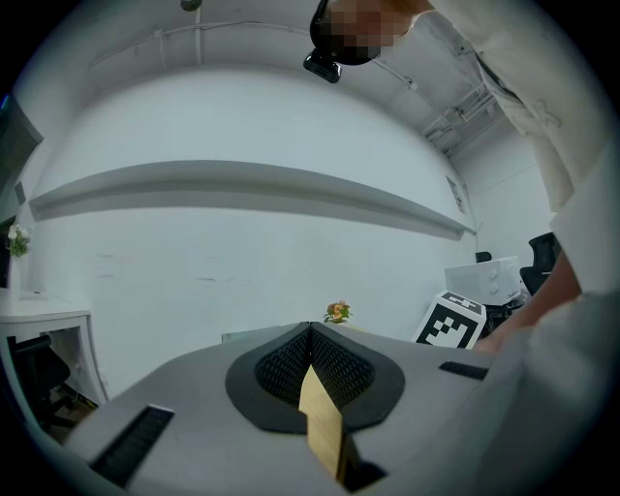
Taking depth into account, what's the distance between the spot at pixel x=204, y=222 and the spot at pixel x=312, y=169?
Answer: Around 0.553m
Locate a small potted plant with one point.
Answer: x=337, y=313
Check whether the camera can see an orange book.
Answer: No
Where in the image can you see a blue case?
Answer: There isn't a blue case in this view.
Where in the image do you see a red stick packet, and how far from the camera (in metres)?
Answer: I don't see the red stick packet anywhere in the frame.
